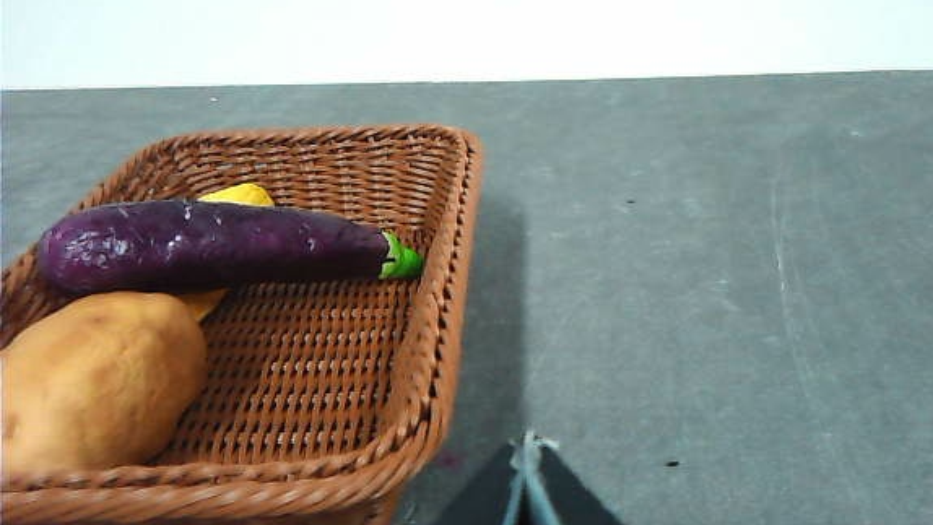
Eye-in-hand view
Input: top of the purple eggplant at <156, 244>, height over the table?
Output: ~3.4 in.
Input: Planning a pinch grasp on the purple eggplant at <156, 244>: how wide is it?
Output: ~1.4 in.
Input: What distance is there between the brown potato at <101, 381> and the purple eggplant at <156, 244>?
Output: ~2.6 in.
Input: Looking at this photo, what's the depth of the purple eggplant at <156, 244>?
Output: ~11.3 in.
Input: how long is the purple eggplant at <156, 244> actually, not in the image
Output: ~5.9 in.
